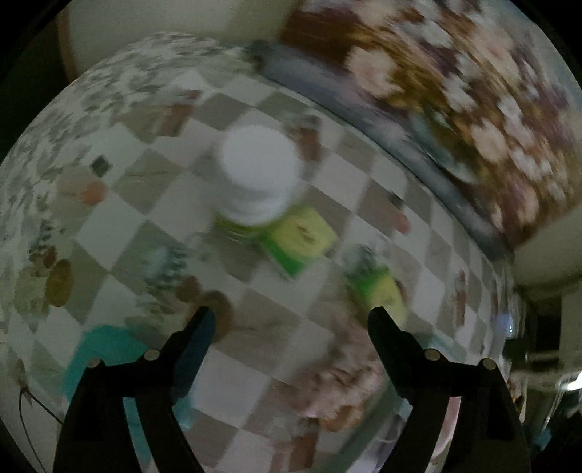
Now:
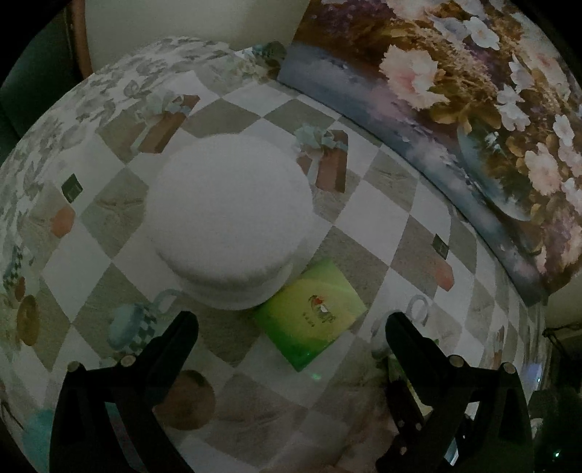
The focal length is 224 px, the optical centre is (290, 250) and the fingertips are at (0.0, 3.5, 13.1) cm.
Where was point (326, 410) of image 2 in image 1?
[316, 319]
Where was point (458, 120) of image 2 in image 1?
[411, 104]
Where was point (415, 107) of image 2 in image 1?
[375, 95]
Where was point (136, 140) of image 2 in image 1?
[154, 127]
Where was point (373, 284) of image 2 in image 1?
[343, 225]
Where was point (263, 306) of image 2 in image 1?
[266, 235]
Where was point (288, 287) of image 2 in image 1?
[282, 222]
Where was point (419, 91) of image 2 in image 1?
[379, 82]
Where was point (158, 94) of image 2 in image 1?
[167, 89]
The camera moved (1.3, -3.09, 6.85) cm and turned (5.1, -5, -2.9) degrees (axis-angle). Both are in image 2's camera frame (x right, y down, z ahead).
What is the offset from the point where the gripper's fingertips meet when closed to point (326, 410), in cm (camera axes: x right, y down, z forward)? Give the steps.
Match in image 1: (316, 319)
Lens distortion: too large to triangulate
Estimated depth ≈ 13.4 cm
Right of the camera ≈ 2.7 cm
Down from the camera ≈ 11.9 cm
From the fingertips = (right, down, depth) − fingertips = (2.7, 11.9, 13.4) − (0.0, 3.5, 13.1) = (2.7, 8.4, 0.3) cm
If I closed now, would that point be between the fingertips? no
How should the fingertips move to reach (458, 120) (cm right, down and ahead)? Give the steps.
Match in image 1: (411, 104)
Lens distortion: too large to triangulate
Estimated depth ≈ 16.7 cm
Right of the camera ≈ 19.2 cm
Down from the camera ≈ -14.8 cm
From the fingertips = (right, down, depth) − fingertips = (19.2, -14.8, 16.7) − (0.0, 3.5, 13.1) = (19.2, -18.3, 3.6) cm
If I closed now, would that point be between the fingertips? no
